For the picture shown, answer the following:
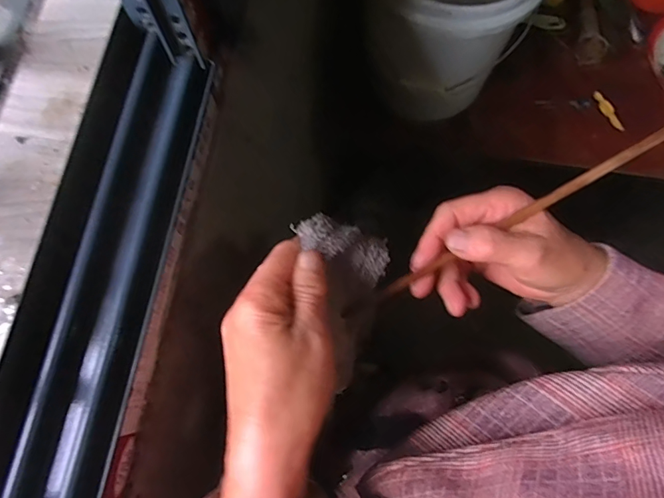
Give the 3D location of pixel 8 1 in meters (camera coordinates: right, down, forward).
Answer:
(-0.253, -0.193, 0.368)

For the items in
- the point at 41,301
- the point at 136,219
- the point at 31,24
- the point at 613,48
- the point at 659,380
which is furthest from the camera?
the point at 613,48

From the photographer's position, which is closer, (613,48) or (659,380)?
(659,380)

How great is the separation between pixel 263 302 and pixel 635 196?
1552 mm

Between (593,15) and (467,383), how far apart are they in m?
0.818

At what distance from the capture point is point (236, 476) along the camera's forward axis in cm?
22.2

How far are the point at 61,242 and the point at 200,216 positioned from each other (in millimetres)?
97

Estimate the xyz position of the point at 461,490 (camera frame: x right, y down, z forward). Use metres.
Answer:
(0.065, 0.122, 0.223)

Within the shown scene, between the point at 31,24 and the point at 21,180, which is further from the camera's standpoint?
the point at 31,24

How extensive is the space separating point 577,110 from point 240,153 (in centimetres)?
69.7

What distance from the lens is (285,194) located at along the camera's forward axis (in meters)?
0.643

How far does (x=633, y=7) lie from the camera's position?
88.1 centimetres

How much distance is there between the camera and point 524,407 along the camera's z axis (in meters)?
0.262

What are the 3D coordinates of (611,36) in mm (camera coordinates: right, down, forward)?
(525, -398, 862)

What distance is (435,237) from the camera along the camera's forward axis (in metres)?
0.298

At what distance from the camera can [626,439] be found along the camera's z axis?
0.194 meters

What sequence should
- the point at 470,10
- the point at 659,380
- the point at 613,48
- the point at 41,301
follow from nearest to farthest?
the point at 659,380 → the point at 41,301 → the point at 470,10 → the point at 613,48

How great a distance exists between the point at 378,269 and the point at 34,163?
0.838ft

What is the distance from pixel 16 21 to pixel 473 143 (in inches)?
26.76

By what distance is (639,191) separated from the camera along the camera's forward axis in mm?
1405

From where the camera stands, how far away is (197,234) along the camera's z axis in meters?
0.348

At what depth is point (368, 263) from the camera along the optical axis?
29.5cm
